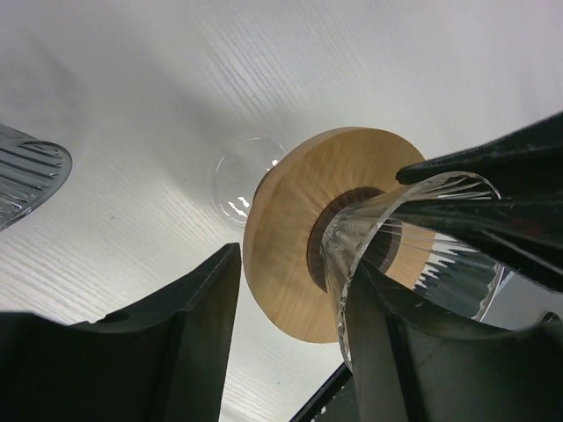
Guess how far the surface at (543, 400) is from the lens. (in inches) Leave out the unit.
1.4

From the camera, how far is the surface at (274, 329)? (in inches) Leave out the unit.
14.1

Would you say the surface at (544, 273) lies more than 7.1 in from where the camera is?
Nope.

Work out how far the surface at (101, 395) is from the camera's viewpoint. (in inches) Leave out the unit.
2.0

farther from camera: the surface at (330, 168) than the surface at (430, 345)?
Yep.

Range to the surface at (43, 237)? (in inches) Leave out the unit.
9.5

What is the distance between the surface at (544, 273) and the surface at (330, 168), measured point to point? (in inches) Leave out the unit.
3.7

